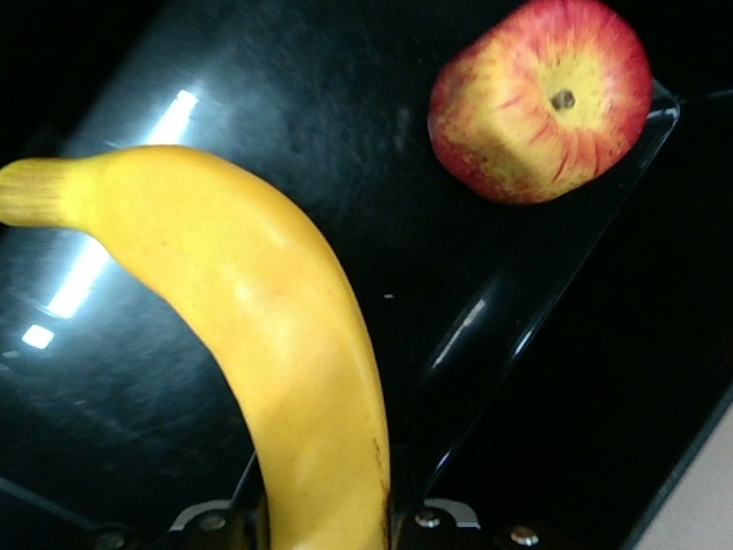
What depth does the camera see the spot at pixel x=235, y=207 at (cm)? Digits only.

13.1

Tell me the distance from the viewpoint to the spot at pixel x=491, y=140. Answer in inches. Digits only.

7.5

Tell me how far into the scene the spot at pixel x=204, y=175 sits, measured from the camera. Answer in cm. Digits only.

13.4

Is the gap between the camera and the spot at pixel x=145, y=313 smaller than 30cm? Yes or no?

yes

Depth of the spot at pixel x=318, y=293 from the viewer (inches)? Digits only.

5.2

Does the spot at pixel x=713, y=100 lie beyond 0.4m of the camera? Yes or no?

no

